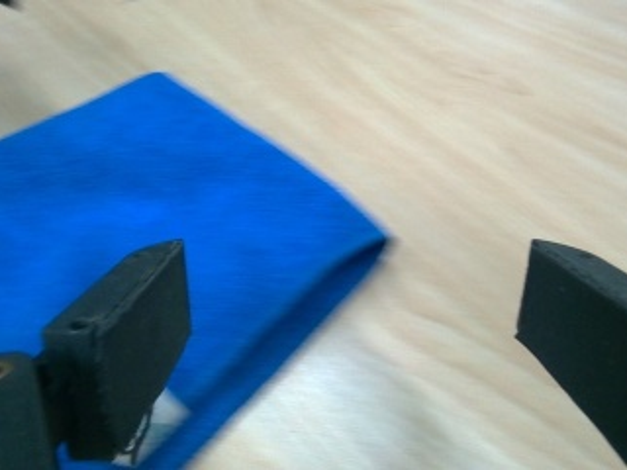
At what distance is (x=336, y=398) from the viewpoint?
5.69 inches

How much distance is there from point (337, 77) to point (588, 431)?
20.9cm

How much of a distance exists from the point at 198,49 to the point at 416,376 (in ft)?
0.755

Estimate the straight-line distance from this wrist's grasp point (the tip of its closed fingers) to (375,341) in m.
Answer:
0.057

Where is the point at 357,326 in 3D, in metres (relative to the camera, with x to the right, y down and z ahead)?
(0.017, 0.034, 0.160)

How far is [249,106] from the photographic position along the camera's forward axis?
0.768 feet

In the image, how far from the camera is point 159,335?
0.082 metres

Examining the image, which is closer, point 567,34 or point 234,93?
point 234,93

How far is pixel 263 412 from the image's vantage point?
14.2cm

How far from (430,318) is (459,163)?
0.088 metres

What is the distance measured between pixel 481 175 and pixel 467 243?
0.044 metres

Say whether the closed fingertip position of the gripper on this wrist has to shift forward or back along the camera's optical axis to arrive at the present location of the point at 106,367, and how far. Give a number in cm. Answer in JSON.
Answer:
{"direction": "back", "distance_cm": 4.8}

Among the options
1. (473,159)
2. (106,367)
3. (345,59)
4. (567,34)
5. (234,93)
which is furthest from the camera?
(567,34)

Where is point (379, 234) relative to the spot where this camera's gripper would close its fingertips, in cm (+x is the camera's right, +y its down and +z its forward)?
(1.7, -0.7, 6.2)

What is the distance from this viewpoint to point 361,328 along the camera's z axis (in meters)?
0.160

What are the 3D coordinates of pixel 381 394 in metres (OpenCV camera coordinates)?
(0.023, 0.055, 0.146)

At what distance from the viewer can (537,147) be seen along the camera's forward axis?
0.219 metres

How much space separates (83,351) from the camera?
0.062m

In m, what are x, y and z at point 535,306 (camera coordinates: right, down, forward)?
(0.048, 0.016, 0.092)

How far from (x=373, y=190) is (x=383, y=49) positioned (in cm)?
12.1

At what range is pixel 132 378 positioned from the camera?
0.235ft

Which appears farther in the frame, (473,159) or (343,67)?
(343,67)

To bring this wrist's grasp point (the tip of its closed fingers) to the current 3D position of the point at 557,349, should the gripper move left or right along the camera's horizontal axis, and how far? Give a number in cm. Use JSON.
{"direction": "right", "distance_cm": 3.9}

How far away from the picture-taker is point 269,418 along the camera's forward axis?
0.141m

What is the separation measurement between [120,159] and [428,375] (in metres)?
0.162

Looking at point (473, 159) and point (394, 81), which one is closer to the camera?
point (473, 159)

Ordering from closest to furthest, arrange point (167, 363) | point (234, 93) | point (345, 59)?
1. point (167, 363)
2. point (234, 93)
3. point (345, 59)
